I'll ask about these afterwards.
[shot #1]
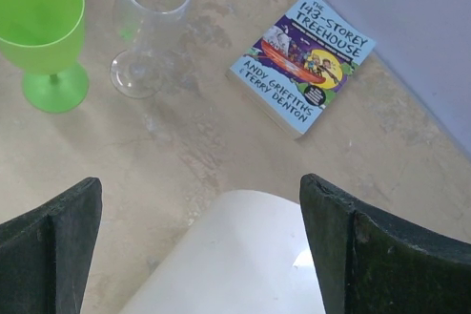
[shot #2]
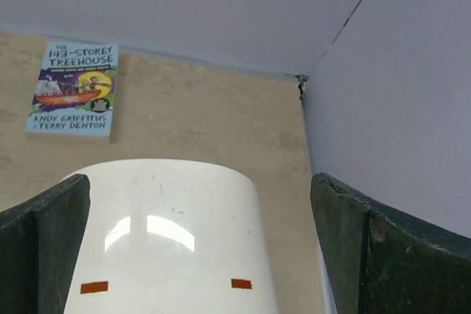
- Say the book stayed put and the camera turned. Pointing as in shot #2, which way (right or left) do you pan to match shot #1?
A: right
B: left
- B
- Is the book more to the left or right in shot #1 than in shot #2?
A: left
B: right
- B
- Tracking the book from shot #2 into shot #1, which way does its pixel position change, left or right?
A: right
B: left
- A
